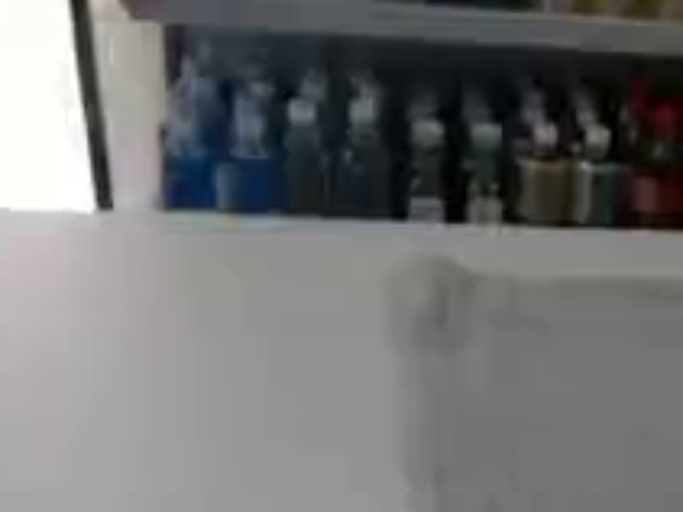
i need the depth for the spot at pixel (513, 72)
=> 1.51 m
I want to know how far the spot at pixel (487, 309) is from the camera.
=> 0.51 m
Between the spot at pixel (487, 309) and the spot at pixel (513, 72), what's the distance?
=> 1.05 m
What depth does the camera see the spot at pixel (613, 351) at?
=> 0.47 m
